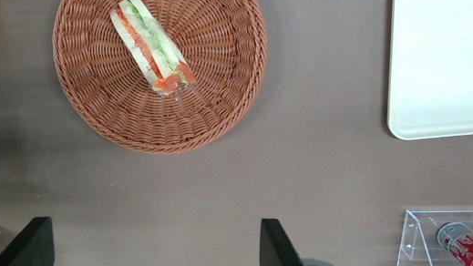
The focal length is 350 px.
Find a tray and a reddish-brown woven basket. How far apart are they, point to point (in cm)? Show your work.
Tray: at (431, 101), depth ≈ 53.1 cm
Reddish-brown woven basket: at (202, 1), depth ≈ 49.6 cm
Gap across the image ≈ 37.5 cm
Depth gap = 53.1 - 49.6 = 3.5 cm
Total distance = √(gap across the image² + depth gap²) = √(37.5² + 3.5²) = 37.7 cm
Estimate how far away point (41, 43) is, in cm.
54.1
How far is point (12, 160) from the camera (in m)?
0.600
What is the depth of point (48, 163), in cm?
59.8
